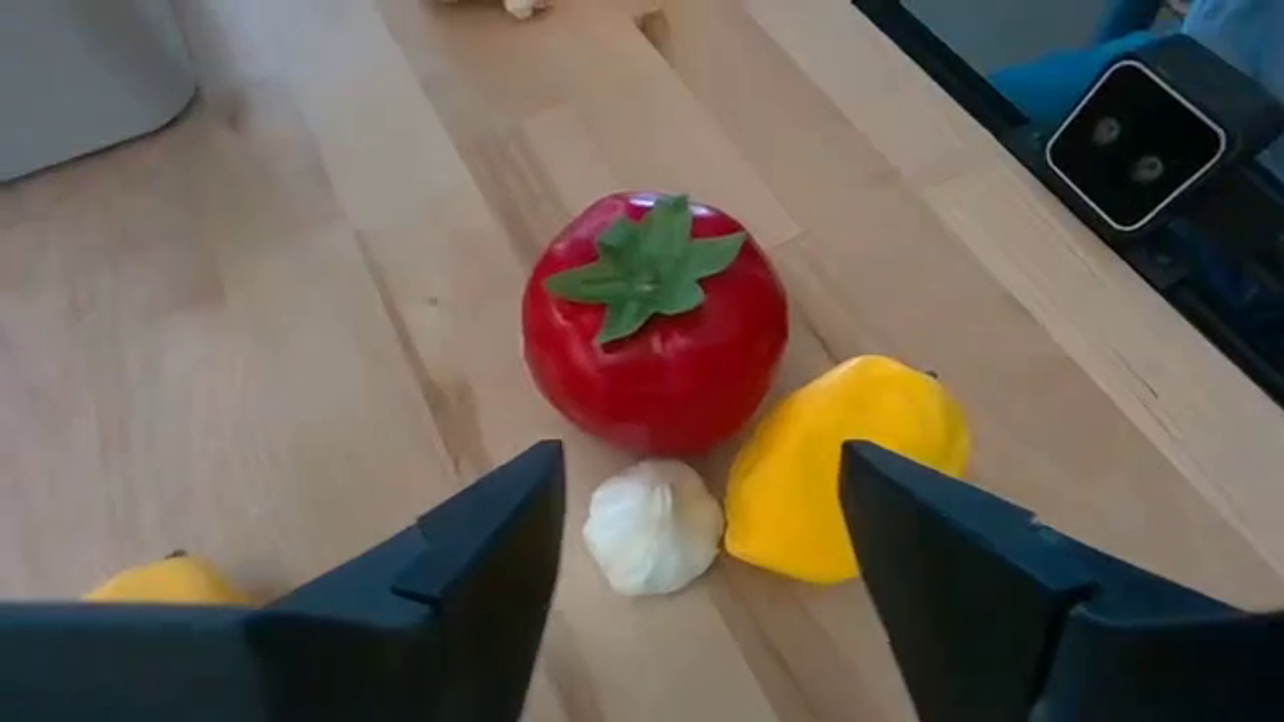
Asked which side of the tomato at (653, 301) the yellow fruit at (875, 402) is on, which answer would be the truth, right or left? Right
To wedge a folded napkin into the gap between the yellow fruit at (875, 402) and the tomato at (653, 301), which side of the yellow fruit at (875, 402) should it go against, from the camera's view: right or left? Left
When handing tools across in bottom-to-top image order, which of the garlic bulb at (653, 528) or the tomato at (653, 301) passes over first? The garlic bulb
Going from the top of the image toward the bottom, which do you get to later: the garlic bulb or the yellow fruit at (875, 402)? The garlic bulb
